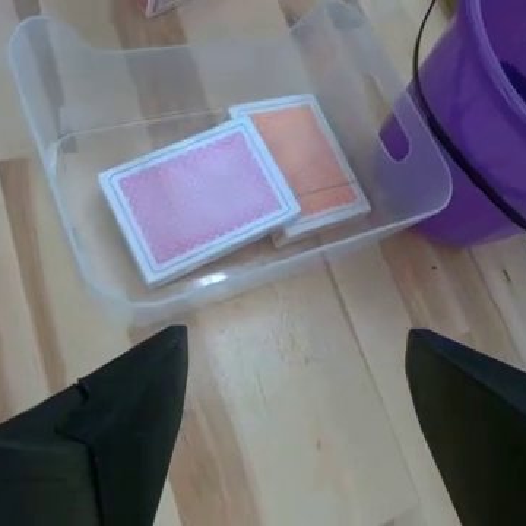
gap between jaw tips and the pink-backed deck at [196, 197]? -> Approx. 16.1 centimeters.
